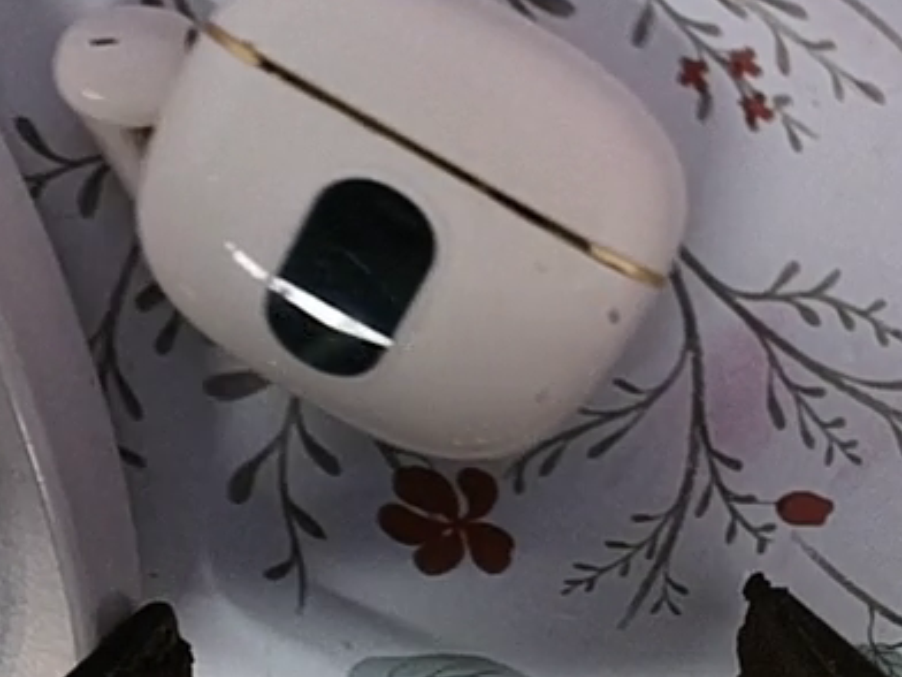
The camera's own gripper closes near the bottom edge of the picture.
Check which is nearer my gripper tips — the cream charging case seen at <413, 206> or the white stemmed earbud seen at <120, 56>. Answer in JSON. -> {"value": "cream charging case"}
